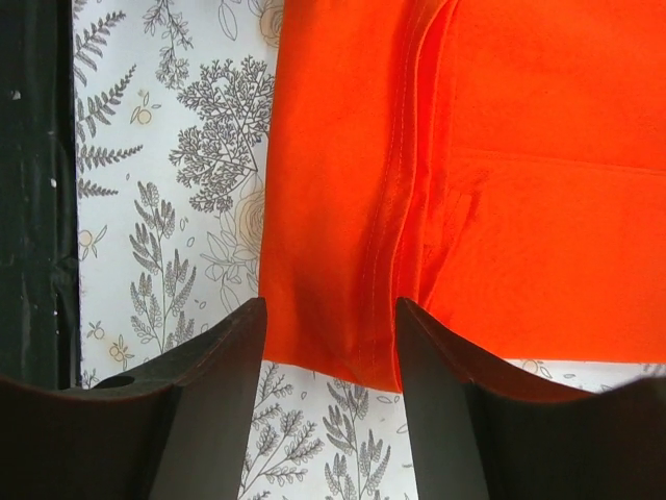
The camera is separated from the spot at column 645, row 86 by 21 cm.
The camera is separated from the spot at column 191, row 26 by 22 cm.
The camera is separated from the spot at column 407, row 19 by 19 cm.
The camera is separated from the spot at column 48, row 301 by 22 cm.
